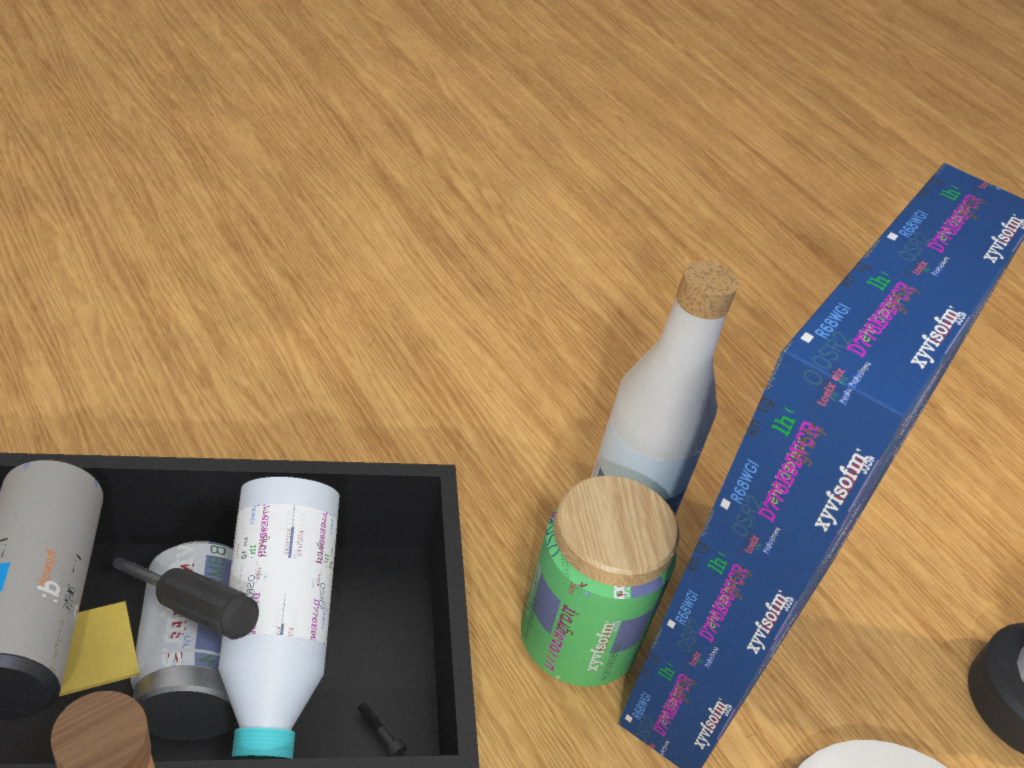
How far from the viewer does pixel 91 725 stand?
36.4 centimetres

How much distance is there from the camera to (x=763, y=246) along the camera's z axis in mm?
1029

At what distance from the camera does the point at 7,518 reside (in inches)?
22.45

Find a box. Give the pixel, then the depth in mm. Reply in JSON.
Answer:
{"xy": [820, 455], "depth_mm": 457}

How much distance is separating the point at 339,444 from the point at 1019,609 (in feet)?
1.599

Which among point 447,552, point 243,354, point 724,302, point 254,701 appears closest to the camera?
point 254,701

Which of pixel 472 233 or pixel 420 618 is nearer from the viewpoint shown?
pixel 420 618

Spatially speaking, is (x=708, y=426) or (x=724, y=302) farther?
(x=708, y=426)

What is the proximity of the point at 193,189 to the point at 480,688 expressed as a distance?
532 millimetres

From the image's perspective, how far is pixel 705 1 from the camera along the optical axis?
1399 millimetres

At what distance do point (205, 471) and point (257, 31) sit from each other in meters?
0.684

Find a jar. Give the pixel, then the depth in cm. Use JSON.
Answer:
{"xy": [599, 580], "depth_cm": 59.2}

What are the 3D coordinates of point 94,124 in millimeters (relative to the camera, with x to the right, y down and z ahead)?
(-382, -238, 1005)

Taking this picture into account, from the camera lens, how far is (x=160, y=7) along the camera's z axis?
46.33 inches

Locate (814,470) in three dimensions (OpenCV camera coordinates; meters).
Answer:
(0.128, 0.037, 0.463)

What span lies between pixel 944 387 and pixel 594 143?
0.420 meters

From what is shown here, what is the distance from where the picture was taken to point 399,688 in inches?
25.33

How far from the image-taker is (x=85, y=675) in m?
0.571

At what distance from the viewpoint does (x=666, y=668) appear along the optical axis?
59.5cm
